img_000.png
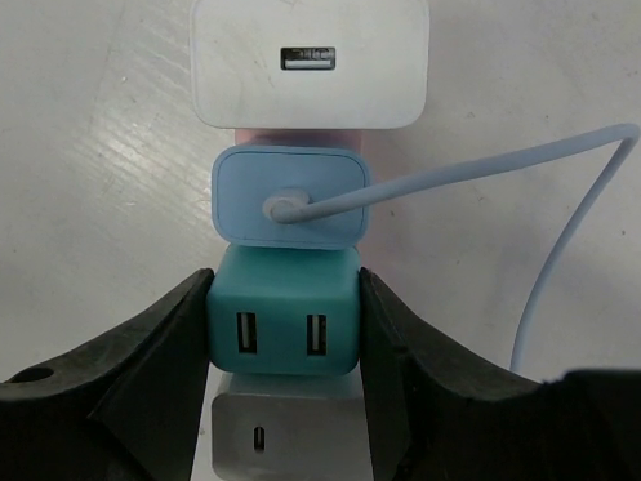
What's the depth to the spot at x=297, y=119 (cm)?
11.5 cm.
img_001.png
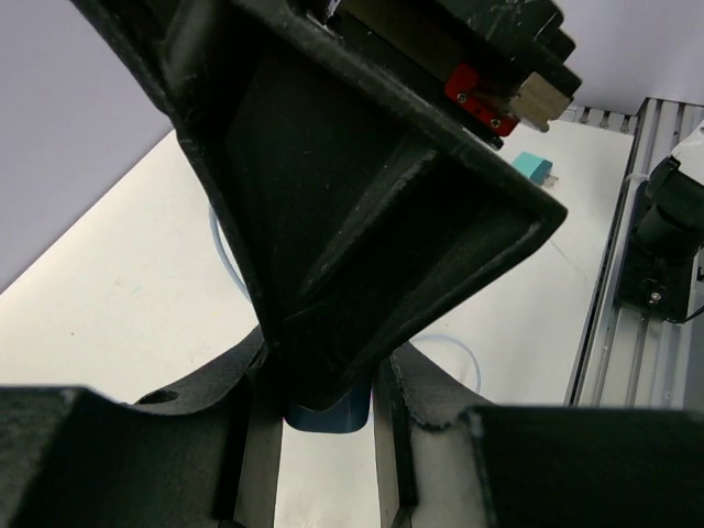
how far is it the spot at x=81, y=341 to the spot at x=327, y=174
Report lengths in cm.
56.7 cm.
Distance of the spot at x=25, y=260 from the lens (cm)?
60.0 cm.
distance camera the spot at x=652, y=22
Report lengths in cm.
58.0 cm.
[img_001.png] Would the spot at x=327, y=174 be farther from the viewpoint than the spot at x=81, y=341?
No.
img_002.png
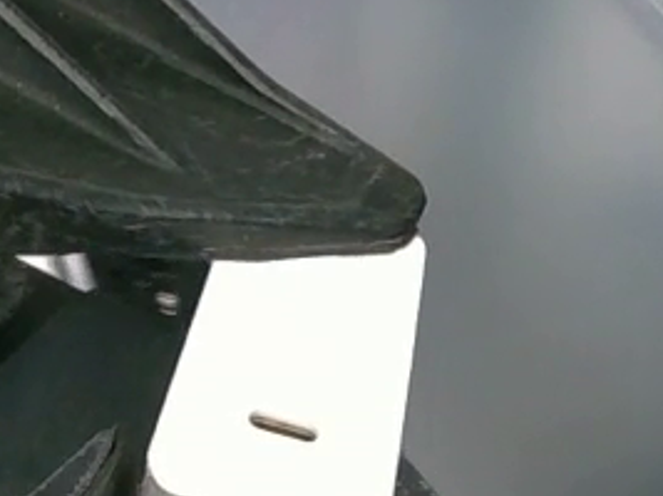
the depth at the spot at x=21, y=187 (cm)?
12.5 cm.
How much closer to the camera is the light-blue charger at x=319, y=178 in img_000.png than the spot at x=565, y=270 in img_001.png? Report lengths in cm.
38.3 cm.
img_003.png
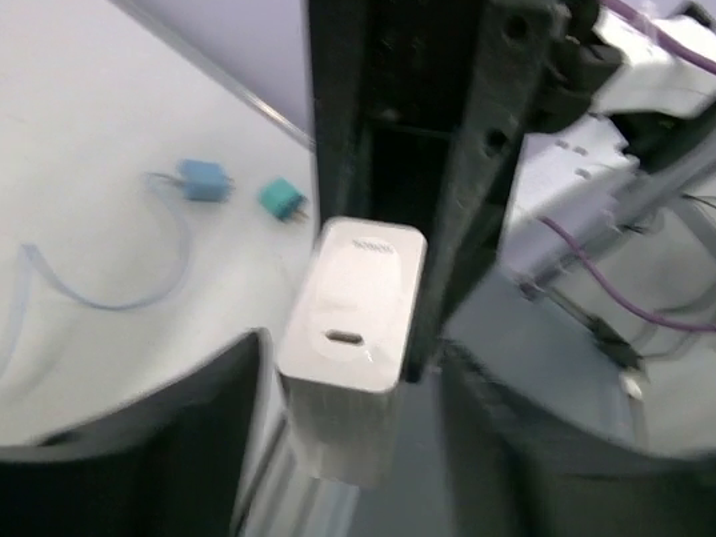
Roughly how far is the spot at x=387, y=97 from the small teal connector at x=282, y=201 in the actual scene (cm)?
46.1 cm.
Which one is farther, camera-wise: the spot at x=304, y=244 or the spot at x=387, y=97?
The spot at x=304, y=244.
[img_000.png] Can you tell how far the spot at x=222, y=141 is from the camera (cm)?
19.8 cm.
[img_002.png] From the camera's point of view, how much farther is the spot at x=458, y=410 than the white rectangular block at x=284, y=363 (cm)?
41.3 cm.
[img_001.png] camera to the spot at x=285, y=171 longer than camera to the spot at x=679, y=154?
No.
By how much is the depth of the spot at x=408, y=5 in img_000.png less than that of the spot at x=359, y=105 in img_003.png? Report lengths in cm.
6.9 cm.
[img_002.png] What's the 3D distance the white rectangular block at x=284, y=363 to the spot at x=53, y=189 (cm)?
3.8 cm.
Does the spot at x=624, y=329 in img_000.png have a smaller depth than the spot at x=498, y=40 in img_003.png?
No.
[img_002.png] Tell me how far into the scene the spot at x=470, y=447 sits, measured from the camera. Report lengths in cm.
51.8 cm.
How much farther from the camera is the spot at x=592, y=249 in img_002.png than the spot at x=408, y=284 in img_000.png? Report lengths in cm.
41.3 cm.
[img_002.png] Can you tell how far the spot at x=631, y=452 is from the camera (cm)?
52.7 cm.
